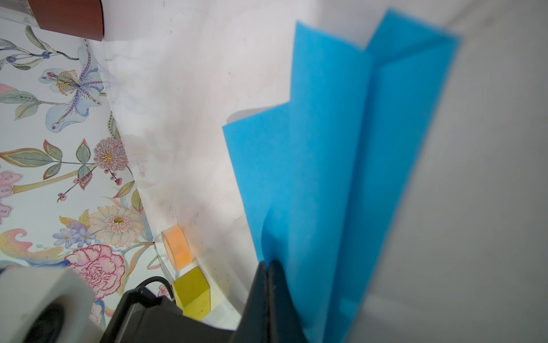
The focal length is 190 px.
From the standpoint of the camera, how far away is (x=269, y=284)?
2.98 inches

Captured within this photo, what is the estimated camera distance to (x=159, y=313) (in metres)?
0.12

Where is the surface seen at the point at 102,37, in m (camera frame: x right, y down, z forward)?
(-0.248, -0.174, 0.285)

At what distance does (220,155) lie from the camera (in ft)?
0.35

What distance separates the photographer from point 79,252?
0.51m

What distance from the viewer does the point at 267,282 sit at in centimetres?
7.7

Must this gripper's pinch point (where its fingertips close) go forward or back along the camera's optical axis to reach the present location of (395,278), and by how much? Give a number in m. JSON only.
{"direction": "back", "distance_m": 0.042}

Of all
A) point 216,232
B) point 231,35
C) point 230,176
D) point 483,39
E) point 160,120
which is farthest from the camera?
point 160,120

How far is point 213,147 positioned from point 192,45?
5.0 centimetres

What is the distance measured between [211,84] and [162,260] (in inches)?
24.59

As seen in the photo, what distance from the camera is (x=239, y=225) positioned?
114 millimetres

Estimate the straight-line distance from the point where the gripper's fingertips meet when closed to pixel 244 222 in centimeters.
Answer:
2.6

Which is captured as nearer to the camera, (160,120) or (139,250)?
(160,120)

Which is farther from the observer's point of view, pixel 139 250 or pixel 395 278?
pixel 139 250

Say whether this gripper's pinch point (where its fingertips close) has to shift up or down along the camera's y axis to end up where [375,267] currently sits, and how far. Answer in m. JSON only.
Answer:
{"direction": "up", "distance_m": 0.022}

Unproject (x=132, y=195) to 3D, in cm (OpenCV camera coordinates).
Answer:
(-40.9, 9.3, 58.1)

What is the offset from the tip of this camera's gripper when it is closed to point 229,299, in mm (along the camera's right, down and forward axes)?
(-32, 62, 73)

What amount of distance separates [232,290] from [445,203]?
0.523ft

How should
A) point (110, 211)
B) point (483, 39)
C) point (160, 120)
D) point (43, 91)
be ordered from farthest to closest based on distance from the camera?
point (110, 211)
point (43, 91)
point (160, 120)
point (483, 39)

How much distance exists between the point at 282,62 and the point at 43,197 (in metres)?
0.69

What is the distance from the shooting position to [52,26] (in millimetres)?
245

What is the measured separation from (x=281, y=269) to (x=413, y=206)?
59mm

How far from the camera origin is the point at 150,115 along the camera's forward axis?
0.20 meters

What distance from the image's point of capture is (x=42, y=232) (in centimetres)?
46.6

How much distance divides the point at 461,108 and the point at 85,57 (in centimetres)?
73.3

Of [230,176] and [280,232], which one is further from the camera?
[230,176]

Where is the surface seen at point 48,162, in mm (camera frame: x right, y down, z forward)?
(-536, 1, 465)
